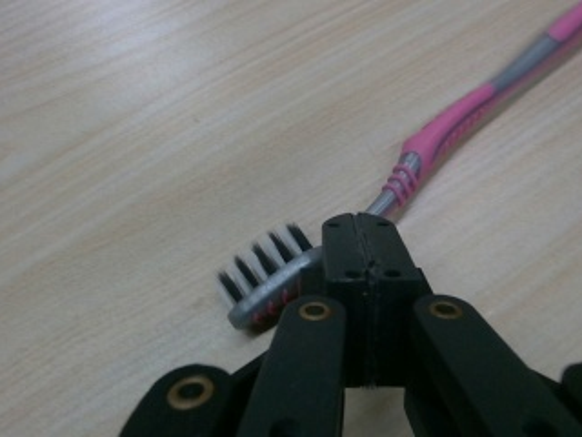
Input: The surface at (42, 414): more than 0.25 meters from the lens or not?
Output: no
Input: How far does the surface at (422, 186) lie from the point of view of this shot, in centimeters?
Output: 11.7 centimeters
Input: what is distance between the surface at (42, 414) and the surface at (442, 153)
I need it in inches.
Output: 5.2 inches
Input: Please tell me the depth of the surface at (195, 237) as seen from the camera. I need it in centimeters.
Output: 12.1 centimeters
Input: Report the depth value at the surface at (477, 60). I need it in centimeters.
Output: 13.3 centimeters
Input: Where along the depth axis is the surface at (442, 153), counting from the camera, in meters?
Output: 0.119 meters
